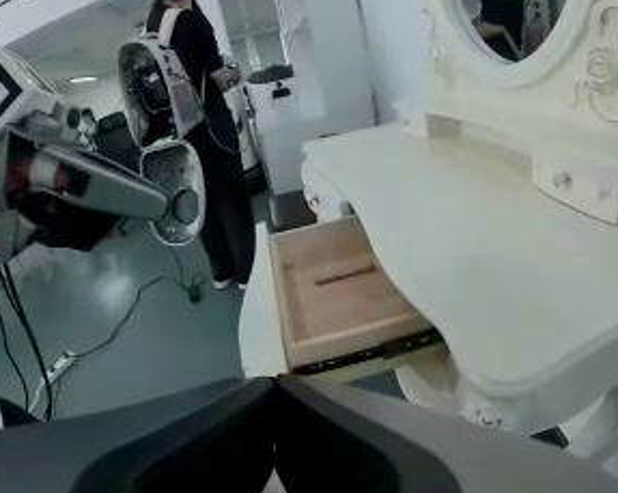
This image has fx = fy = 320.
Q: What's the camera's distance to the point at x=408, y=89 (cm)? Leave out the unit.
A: 117.7
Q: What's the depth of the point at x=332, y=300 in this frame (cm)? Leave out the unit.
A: 58.2
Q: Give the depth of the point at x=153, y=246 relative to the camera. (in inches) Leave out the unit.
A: 95.9
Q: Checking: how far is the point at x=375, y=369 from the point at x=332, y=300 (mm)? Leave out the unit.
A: 169
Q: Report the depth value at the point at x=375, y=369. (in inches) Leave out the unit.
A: 17.3
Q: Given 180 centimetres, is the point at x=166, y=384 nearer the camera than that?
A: Yes
